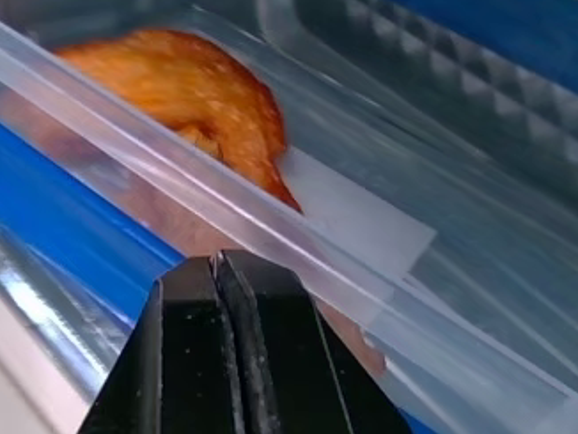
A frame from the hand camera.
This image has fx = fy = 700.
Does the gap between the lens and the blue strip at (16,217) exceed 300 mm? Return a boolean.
False
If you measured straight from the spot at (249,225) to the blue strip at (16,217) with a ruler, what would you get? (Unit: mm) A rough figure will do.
62 mm
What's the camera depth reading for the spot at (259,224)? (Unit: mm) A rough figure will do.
107 mm
